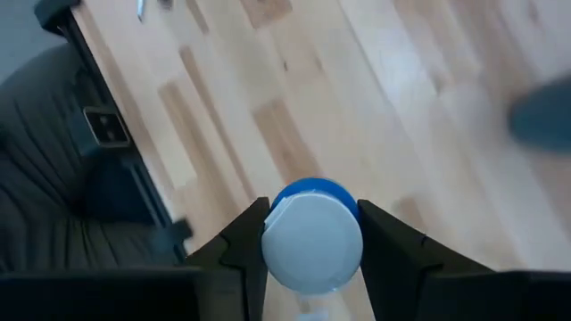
please estimate depth for the white cap
[cm] Answer: roughly 7.6 centimeters
Find the true width of the white cap. [cm] Answer: roughly 2.6 centimeters
